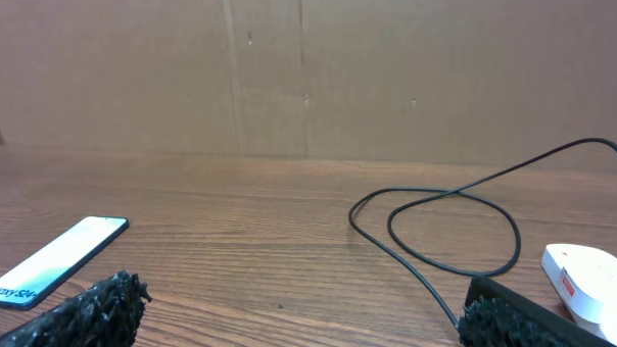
Operator: I want to know how far the spot at pixel <444, 49> is from the camera. Measure in inches. Reply in plain English.
Robot: In camera coordinates, the spot at pixel <444, 49> has a depth of 20.8 inches.
Operator: When you look at this picture and think about how far things are from the camera, which would you say is nearer, the spot at pixel <224, 9> or the socket at pixel <590, 279>? Reply in plain English.
Robot: Checking the spot at pixel <224, 9> against the socket at pixel <590, 279>, the one with less depth is the socket at pixel <590, 279>.
Operator: which one closer to camera, the spot at pixel <98, 139> or the spot at pixel <594, 27>? Reply in plain English.
Robot: The spot at pixel <98, 139> and the spot at pixel <594, 27> differ in depth, and the closer of them is the spot at pixel <594, 27>.
Operator: Tell me how far it is between the spot at pixel <594, 27> and the socket at pixel <590, 279>. Measure in inches. Reply in plain English.
Robot: The real-world distance between the spot at pixel <594, 27> and the socket at pixel <590, 279> is approximately 15.6 inches.
Operator: Straight-line distance, the spot at pixel <594, 201> to the spot at pixel <98, 139>? Measure in inches. Reply in plain English.
Robot: A straight line from the spot at pixel <594, 201> to the spot at pixel <98, 139> would be 37.8 inches long.
Operator: If I'm looking through this camera, how far away is the spot at pixel <449, 21>? Measure in inches. Reply in plain English.
Robot: By my estimate, the spot at pixel <449, 21> is 20.1 inches from the camera.
